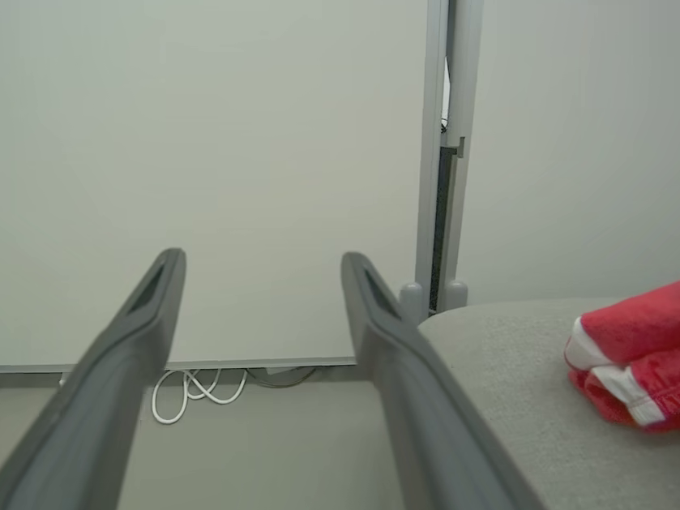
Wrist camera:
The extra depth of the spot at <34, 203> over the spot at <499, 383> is 259 mm.
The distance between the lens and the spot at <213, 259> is 715 mm.
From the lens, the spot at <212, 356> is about 801 mm away.
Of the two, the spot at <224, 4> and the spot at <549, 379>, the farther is the spot at <224, 4>.
